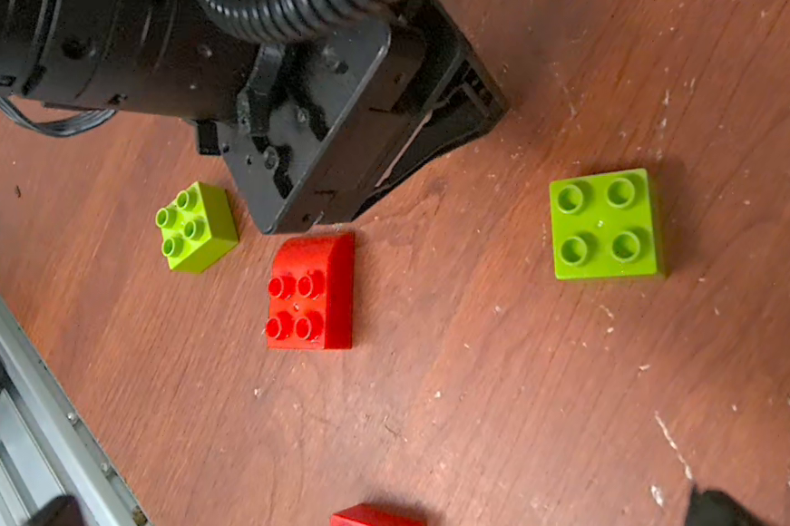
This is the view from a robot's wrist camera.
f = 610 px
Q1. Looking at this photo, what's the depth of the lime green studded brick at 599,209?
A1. Roughly 19.7 cm from the viewpoint.

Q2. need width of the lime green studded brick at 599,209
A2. Around 3.2 cm, I'd say.

